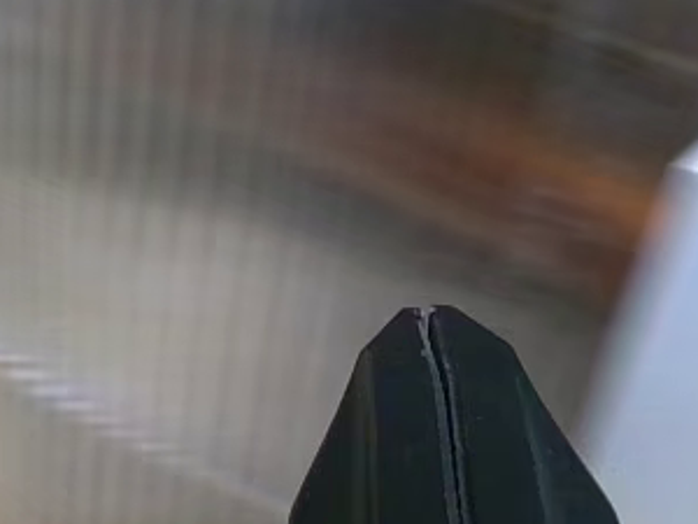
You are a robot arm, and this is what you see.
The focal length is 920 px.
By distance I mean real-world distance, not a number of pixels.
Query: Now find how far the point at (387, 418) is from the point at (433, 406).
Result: Straight line: 0.004 m.
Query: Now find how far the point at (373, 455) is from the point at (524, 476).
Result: Straight line: 0.013 m.
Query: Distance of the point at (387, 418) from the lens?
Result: Roughly 0.080 m.
